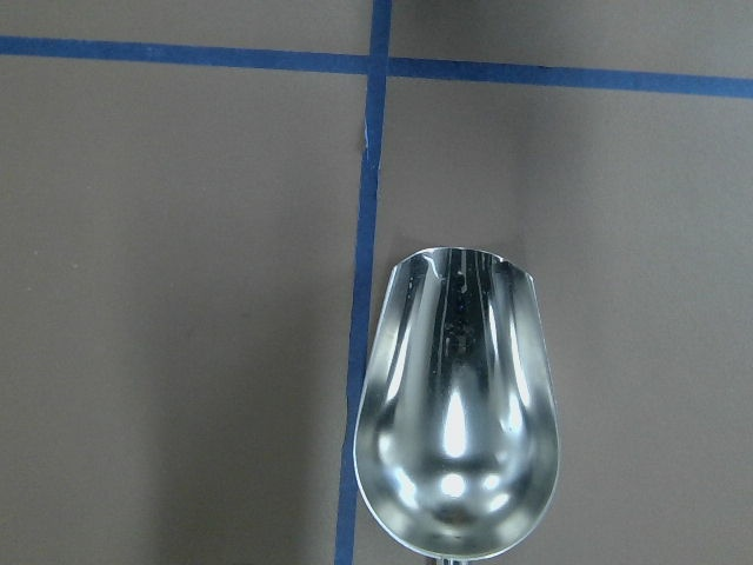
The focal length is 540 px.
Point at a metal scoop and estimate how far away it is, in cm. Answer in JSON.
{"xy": [455, 450], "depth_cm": 27.5}
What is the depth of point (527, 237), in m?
0.292
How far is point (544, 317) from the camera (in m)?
0.294
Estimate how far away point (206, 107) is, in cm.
29.3
